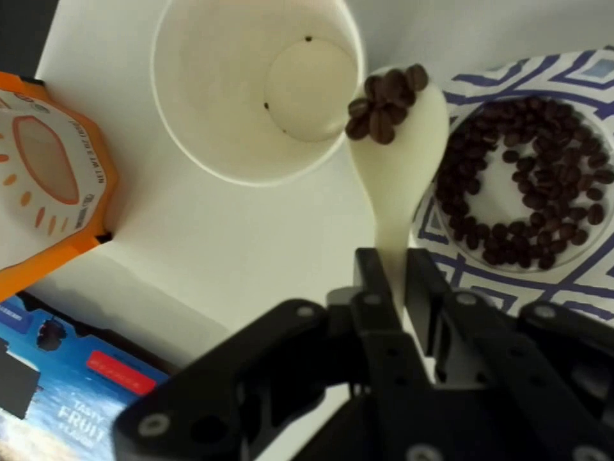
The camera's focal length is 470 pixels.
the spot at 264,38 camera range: 26.5 centimeters
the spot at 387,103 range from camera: 16.2 centimeters
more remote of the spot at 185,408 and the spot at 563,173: the spot at 563,173
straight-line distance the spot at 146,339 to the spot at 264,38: 23.8 centimeters
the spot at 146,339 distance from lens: 36.2 centimeters
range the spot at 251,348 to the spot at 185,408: 2.1 centimeters
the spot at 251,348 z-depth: 10.5 centimeters
